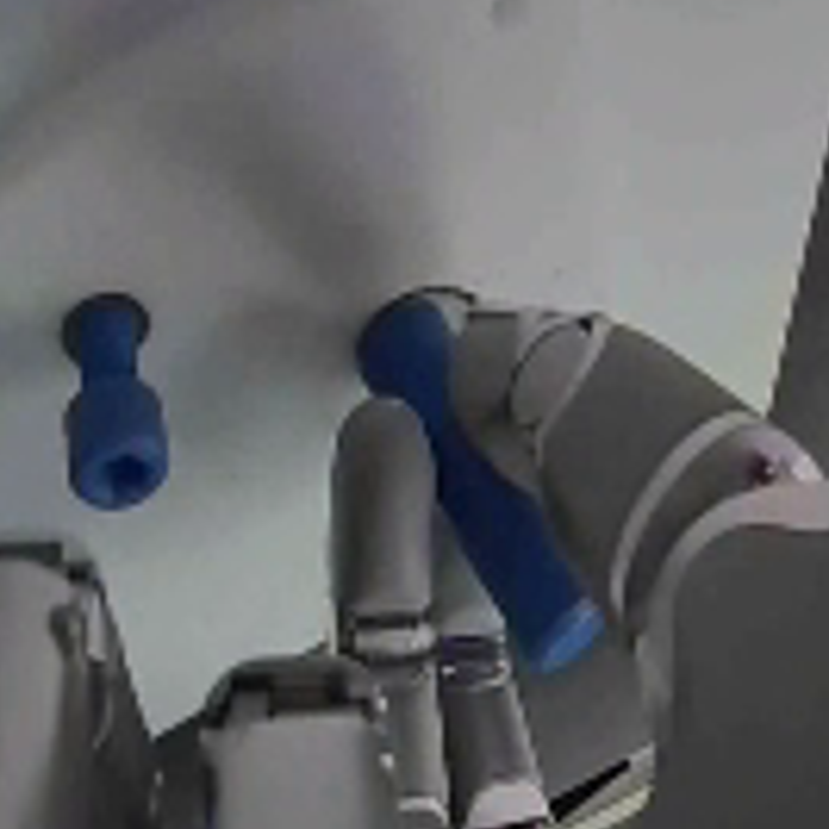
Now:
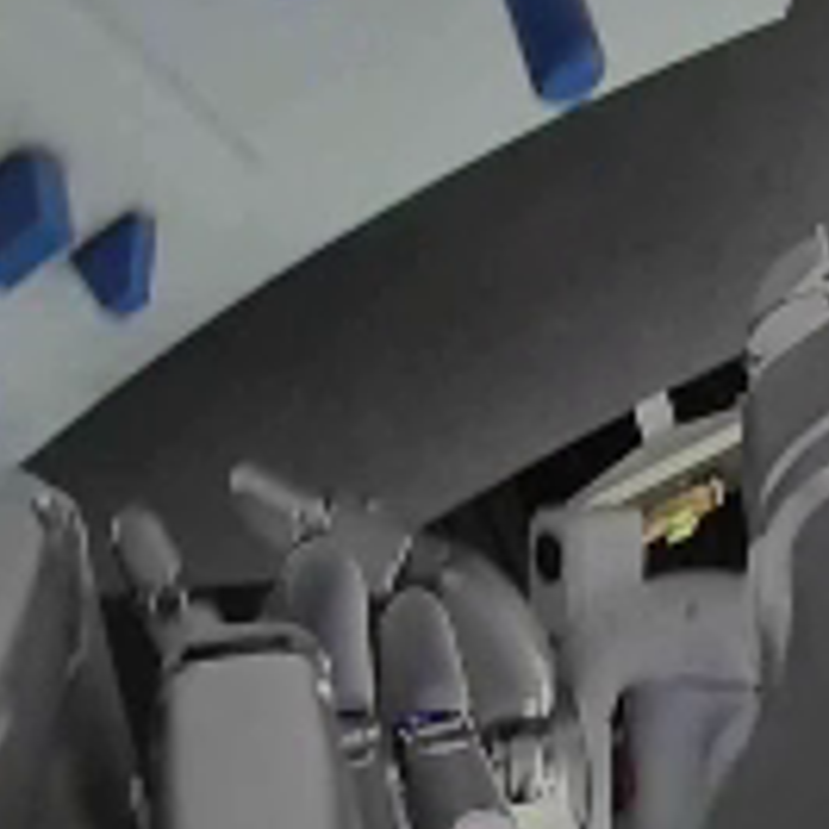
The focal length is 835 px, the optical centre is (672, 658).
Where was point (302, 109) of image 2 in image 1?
[192, 577]
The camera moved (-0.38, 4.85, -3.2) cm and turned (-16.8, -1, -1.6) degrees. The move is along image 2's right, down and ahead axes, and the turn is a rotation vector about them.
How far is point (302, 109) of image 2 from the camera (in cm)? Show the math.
Same point in image 1: (192, 577)
Lens distortion: too large to triangulate
Depth by eye ≈ 17.9 cm
